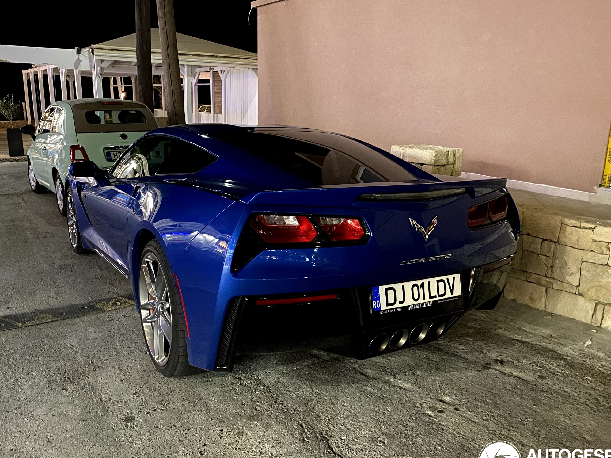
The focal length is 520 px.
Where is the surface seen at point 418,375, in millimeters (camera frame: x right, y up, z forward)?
(636, -824, 2918)

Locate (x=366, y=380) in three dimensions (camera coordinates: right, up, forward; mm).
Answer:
(334, -834, 2856)

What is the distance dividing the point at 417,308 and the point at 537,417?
0.79 m

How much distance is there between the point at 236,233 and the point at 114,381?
4.12 ft

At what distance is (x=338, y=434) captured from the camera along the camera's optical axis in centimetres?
236

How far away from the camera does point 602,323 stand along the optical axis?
3.68 meters

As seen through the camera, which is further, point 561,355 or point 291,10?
point 291,10

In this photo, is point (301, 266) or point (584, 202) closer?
point (301, 266)

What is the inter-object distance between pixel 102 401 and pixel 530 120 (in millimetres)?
5576

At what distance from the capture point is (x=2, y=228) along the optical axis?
20.6 feet

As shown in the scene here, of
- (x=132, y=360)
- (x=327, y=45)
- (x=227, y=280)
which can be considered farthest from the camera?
(x=327, y=45)

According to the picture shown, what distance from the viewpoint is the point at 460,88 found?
6986mm

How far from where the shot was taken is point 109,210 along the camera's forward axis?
12.3 ft

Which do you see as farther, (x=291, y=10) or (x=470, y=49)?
(x=291, y=10)

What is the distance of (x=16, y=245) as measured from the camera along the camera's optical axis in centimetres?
553

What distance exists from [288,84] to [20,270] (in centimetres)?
699

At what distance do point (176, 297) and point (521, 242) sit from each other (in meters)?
2.78

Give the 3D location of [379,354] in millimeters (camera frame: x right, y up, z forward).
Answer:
(354, -599, 2473)

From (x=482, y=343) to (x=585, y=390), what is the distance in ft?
2.22

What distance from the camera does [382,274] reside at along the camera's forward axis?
93.1 inches

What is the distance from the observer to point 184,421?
96.3 inches

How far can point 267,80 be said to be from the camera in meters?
11.1

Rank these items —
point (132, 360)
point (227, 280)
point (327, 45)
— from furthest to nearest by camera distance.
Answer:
point (327, 45) > point (132, 360) > point (227, 280)
